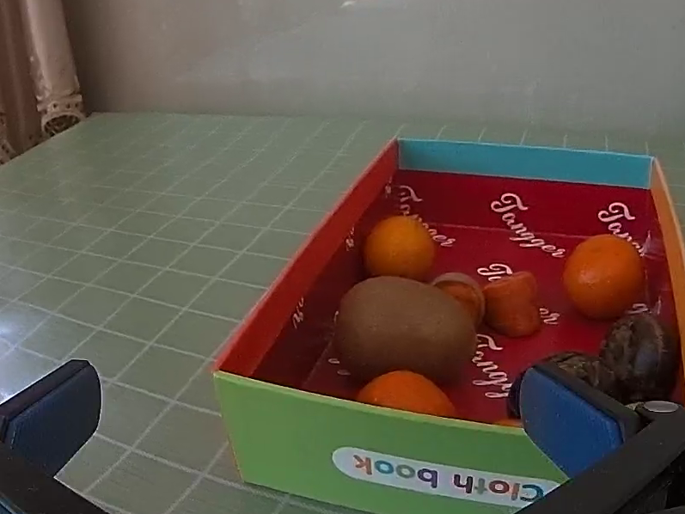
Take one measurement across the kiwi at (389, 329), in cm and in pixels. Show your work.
Actual size: about 5.9 cm
Opposite edges: (335, 326), (475, 334)
Apparent size = sqrt((475 - 335)^2 + (334 - 326)^2) = 140 px
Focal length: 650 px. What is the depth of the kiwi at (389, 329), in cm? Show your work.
Distance from the camera = focal length * actual size / apparent size = 650 * 5.9 / 140 = 27.4 cm
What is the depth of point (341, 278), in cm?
32.6
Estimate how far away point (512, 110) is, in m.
0.600
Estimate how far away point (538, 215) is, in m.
0.387
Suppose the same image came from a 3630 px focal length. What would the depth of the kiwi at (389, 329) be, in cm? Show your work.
Distance from the camera = focal length * actual size / apparent size = 3630 * 5.9 / 140 = 153.0 cm
